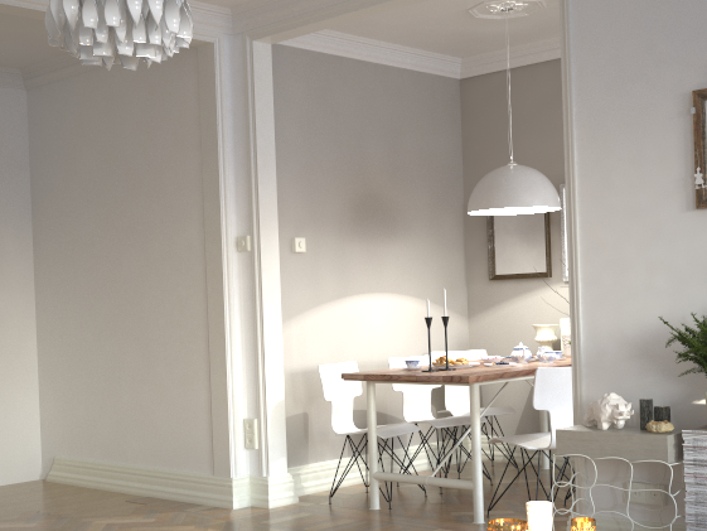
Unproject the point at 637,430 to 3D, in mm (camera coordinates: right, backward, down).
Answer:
(1123, -4471, 657)

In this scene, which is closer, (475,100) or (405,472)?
(405,472)

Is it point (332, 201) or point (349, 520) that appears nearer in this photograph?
point (349, 520)

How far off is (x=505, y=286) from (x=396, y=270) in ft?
2.76

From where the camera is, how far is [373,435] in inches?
238

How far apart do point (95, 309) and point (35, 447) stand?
116cm

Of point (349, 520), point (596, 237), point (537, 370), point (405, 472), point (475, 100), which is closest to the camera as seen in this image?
point (596, 237)

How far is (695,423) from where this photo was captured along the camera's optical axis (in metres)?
4.54

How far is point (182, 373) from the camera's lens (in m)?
6.51

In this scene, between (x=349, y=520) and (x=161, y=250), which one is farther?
(x=161, y=250)

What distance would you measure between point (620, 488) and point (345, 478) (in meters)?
2.70

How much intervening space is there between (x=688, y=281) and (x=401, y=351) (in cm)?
302

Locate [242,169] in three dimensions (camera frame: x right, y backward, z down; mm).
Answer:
(-630, -6344, -541)

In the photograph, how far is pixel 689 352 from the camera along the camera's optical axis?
167 inches

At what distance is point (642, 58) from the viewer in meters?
4.71

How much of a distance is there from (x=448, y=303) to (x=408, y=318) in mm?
438

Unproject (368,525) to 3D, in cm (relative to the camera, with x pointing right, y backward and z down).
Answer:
(8, -560, 131)

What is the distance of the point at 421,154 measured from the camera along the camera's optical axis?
762 centimetres

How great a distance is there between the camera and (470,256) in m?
7.90

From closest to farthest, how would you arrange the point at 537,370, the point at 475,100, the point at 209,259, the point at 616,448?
the point at 616,448
the point at 537,370
the point at 209,259
the point at 475,100

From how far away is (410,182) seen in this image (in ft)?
24.7

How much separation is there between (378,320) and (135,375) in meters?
1.59

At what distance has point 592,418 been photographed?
4617mm
